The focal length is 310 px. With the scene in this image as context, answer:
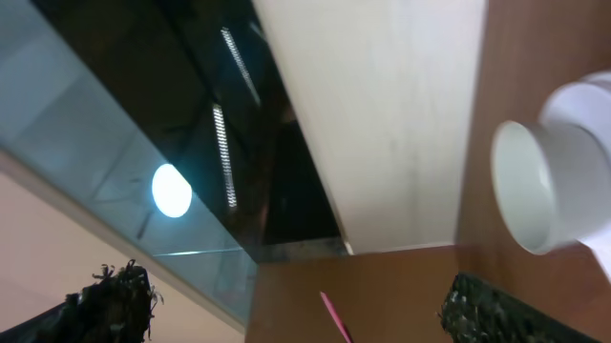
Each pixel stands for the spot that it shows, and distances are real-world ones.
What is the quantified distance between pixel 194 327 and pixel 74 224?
873 mm

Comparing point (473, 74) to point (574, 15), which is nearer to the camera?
point (574, 15)

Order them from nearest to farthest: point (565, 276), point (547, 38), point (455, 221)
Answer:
point (547, 38) → point (565, 276) → point (455, 221)

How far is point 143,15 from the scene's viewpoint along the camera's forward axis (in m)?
0.626

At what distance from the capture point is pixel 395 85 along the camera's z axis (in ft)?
2.117

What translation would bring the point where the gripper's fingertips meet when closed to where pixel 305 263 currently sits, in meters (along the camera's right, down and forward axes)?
(0.013, 0.327, 1.118)

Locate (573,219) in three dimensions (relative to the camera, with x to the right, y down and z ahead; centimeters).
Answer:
(20.4, 3.7, 23.2)

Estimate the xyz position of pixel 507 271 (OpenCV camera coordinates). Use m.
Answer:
(0.373, 0.183, 0.559)

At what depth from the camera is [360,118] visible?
0.714m

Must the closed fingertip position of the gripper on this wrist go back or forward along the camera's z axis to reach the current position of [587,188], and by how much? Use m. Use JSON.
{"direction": "forward", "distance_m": 0.131}

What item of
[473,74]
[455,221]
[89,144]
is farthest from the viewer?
[89,144]

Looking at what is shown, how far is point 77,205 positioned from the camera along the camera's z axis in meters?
1.176

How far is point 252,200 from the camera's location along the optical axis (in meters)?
1.029

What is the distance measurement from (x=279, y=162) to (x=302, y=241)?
42.9 centimetres

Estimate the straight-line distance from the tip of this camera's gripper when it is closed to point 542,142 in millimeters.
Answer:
244

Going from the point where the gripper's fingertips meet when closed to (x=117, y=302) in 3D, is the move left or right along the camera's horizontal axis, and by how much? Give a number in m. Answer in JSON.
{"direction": "left", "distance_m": 0.047}

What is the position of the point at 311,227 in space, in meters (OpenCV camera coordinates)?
(0.031, 0.199, 1.097)

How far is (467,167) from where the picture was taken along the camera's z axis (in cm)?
71.6

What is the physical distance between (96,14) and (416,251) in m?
1.148

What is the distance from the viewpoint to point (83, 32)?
675 millimetres

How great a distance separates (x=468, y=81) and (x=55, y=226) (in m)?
1.390

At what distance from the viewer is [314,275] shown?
1165 mm

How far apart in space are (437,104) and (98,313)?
2.344 ft

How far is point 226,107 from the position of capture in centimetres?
76.4

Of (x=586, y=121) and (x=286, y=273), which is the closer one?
(x=586, y=121)

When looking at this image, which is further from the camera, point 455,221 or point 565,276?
point 455,221

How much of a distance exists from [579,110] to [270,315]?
1079mm
